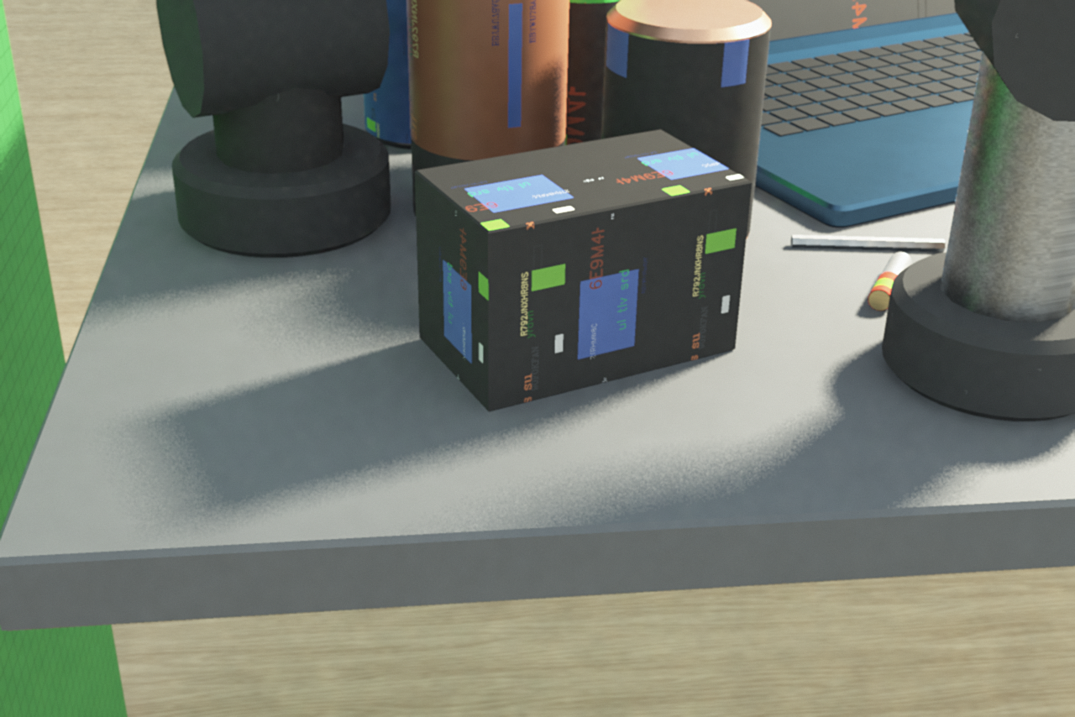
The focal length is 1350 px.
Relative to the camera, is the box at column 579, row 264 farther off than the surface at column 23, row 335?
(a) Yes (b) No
(b)
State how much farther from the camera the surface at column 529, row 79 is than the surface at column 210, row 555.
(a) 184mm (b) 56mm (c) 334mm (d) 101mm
(a)
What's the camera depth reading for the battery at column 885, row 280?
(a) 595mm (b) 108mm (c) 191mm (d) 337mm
(a)
